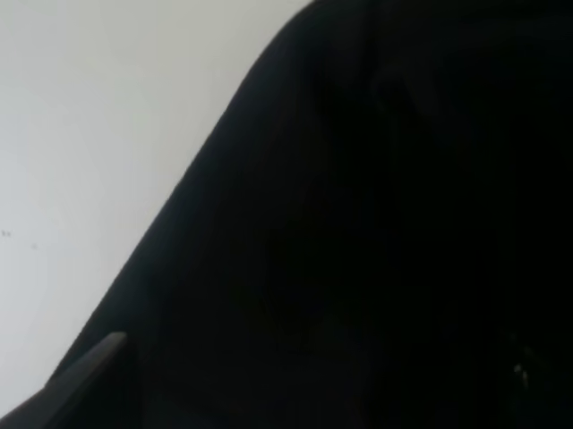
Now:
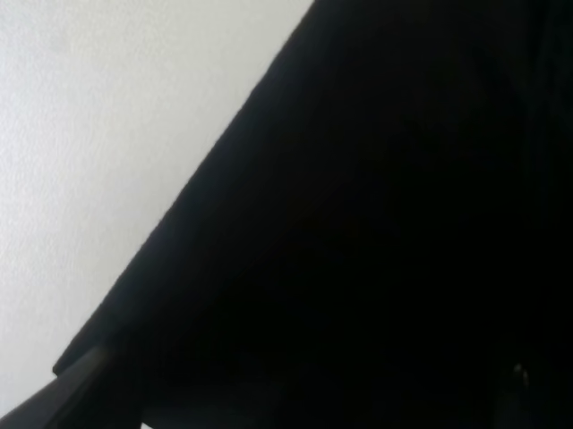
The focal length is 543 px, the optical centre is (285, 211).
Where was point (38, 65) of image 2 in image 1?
[63, 184]
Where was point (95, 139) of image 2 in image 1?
[99, 229]
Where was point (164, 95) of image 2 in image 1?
[144, 198]
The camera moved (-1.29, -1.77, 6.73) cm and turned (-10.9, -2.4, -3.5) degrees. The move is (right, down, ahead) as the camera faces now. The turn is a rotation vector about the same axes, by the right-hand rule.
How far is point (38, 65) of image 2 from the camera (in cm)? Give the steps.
In image 1: (63, 184)
Lens distortion: small
Without the rotation = (63, 184) rotated by (10.9, 2.4, 3.5) degrees = (88, 66)
Shift in x = 88 - 38 = 50 px
Pixels from centre = 88 - 285 = -197 px
Depth = (focal length * move right - pixels from centre * move ahead) / shift = (543 * (-1.29) - (-197) * 6.73) / 50 = (-700.47 - (-1325.81)) / 50 = 625.34 / 50 = 12.5 cm
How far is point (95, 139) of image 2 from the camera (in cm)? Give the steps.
In image 1: (99, 229)
Lens distortion: small
Without the rotation = (99, 229) rotated by (10.9, 2.4, 3.5) degrees = (124, 115)
Shift in x = 124 - 95 = 29 px
Pixels from centre = 124 - 285 = -161 px
Depth = (focal length * move right - pixels from centre * move ahead) / shift = (543 * (-1.29) - (-161) * 6.73) / 29 = (-700.47 - (-1083.53)) / 29 = 383.06 / 29 = 13.2 cm
